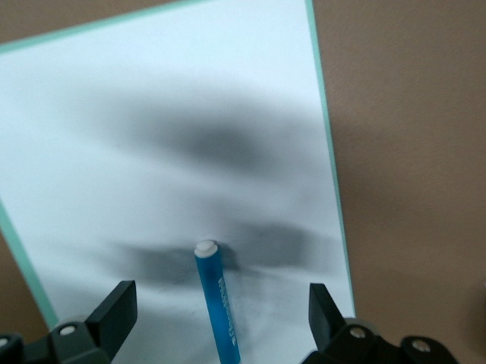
According to the wrist camera, the blue marker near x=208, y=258 sits relative to the claw's center line at 1 centimetre up.
Horizontally, the blue marker is offset from the gripper to the left.
